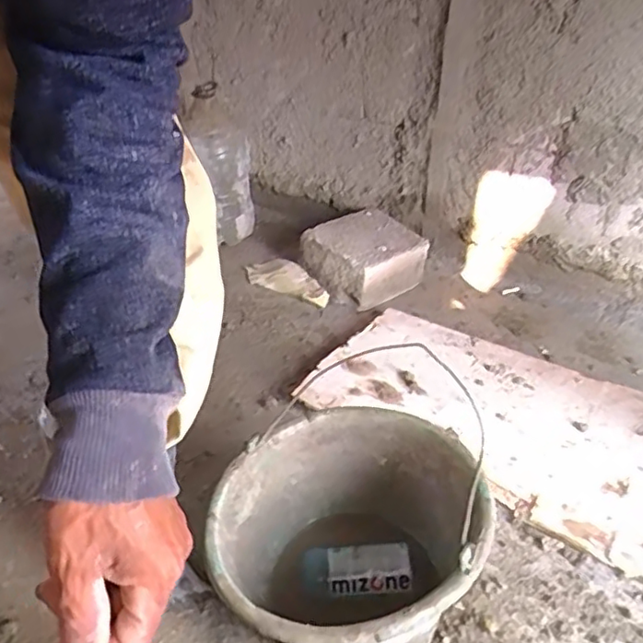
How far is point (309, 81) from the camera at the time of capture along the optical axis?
126.2cm

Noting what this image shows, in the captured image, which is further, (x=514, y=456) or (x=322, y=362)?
(x=322, y=362)

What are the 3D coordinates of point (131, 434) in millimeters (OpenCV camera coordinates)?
(-95, 57, 308)

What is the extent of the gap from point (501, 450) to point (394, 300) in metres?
0.391

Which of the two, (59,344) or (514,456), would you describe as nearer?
(59,344)

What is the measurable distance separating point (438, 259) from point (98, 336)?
40.41 inches

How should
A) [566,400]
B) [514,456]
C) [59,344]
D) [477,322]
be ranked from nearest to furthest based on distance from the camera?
[59,344] < [514,456] < [566,400] < [477,322]

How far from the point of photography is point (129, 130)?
13.01 inches

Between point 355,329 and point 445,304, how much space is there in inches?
7.64

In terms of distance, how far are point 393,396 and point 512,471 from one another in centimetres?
19.8

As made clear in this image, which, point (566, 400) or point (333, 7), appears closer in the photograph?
point (566, 400)

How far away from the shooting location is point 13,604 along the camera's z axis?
0.666 meters

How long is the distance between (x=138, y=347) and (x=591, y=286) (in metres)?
1.036

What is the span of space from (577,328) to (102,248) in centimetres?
97.6

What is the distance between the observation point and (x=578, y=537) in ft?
2.448

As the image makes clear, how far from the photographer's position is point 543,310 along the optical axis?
1150mm

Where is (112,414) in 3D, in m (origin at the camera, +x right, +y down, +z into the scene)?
(-0.102, 0.045, 0.301)

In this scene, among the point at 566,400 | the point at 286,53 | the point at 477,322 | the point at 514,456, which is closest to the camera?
the point at 514,456

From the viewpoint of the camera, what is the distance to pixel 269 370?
1018 mm

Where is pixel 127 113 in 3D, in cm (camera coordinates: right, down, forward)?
(-10.4, -11.1, 32.8)

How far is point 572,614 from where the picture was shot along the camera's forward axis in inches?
26.42

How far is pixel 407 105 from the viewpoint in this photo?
45.88 inches

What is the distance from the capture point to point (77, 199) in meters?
0.318
